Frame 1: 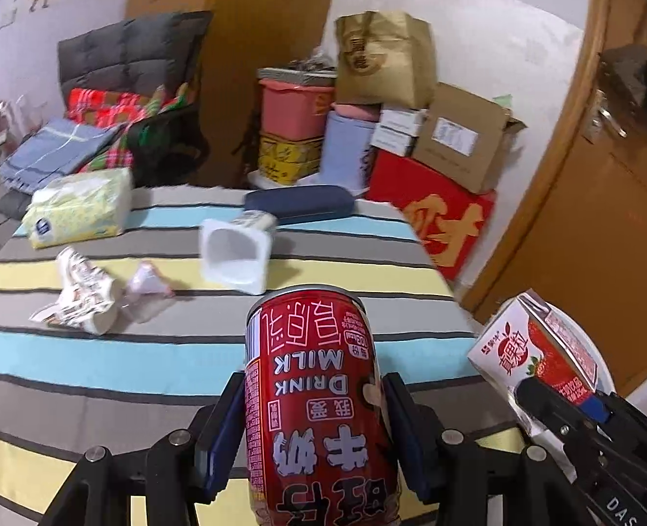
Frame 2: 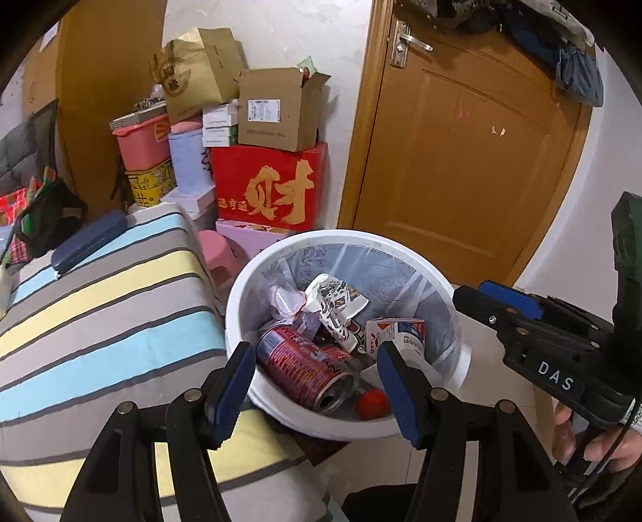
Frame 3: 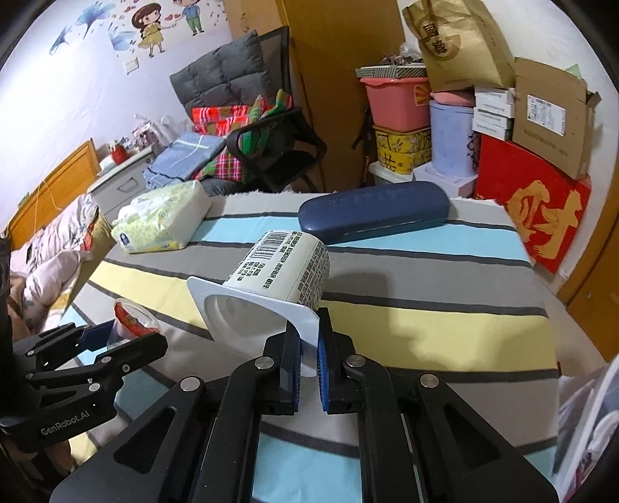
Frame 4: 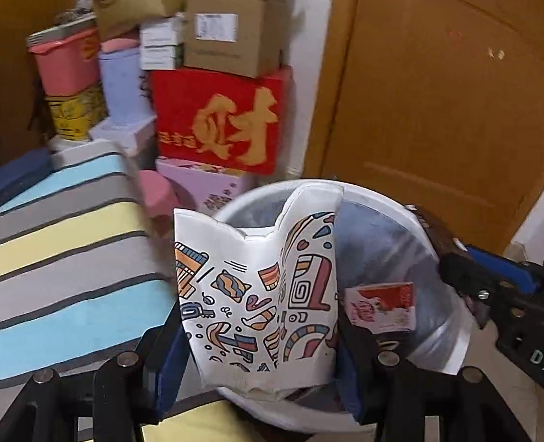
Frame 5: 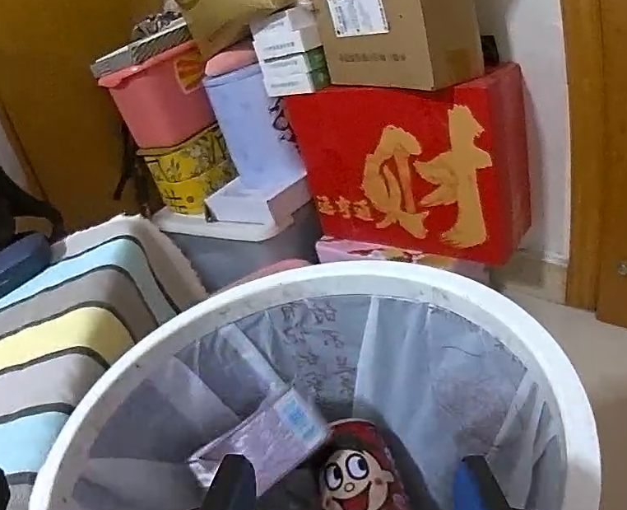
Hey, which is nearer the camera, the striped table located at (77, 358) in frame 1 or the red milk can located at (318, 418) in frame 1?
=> the red milk can
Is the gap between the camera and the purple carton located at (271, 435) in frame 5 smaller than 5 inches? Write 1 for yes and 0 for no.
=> 0
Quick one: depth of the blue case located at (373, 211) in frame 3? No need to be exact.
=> 8 inches
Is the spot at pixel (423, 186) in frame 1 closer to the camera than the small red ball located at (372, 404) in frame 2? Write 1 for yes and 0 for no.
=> 0
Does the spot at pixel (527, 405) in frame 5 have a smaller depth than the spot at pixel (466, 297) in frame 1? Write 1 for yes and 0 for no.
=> 1
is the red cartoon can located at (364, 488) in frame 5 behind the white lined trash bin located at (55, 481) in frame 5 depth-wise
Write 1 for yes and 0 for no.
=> 1
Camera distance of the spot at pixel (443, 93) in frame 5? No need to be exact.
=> 27 inches
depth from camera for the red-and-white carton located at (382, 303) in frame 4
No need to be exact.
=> 11 inches
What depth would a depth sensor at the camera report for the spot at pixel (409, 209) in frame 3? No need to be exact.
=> 8 inches
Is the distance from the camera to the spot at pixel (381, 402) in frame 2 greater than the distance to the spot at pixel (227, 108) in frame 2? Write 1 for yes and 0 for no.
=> 0
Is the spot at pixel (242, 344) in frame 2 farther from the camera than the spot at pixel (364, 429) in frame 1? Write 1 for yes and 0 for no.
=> 1
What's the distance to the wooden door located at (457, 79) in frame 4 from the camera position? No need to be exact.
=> 26 inches
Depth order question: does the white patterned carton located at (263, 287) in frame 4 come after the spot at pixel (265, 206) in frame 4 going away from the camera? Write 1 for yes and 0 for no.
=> 0
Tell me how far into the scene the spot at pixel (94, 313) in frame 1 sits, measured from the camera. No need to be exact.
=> 7 inches
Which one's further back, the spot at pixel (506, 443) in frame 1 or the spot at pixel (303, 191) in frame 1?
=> the spot at pixel (303, 191) in frame 1
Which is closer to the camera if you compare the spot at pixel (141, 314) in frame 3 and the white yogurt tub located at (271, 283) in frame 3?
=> the white yogurt tub located at (271, 283) in frame 3
